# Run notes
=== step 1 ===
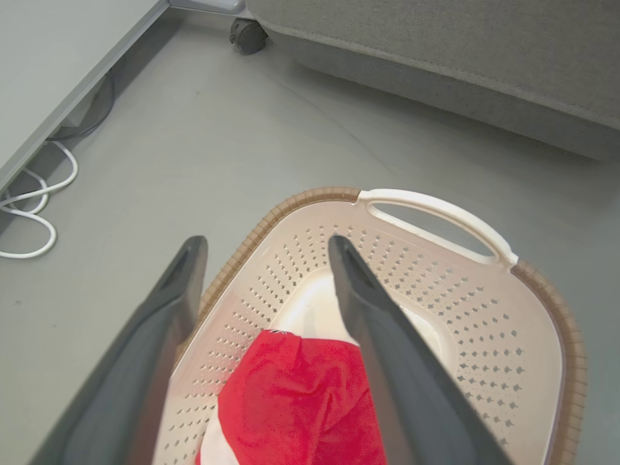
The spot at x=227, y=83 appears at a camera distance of 54.1 centimetres.
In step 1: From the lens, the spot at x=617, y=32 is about 23.1 centimetres away.
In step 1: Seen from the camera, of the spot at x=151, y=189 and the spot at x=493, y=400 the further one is the spot at x=151, y=189.
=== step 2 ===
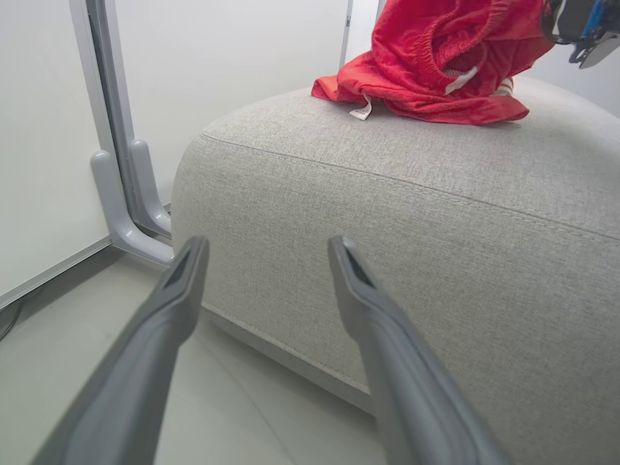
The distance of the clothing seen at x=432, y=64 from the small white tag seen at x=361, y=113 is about 7.2 centimetres.
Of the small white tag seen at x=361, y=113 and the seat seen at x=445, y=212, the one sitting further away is the small white tag.
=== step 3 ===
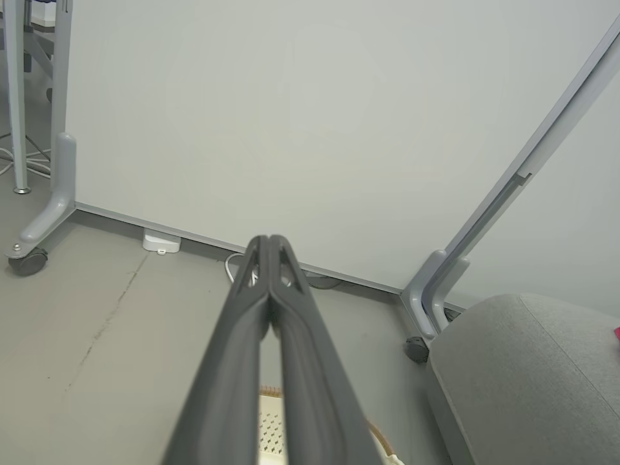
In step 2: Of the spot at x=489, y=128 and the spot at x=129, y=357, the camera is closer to the spot at x=129, y=357.
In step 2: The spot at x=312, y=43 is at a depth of 104.3 centimetres.
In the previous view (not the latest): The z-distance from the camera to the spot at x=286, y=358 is 38.5 centimetres.
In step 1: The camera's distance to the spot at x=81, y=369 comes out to 36.8 centimetres.
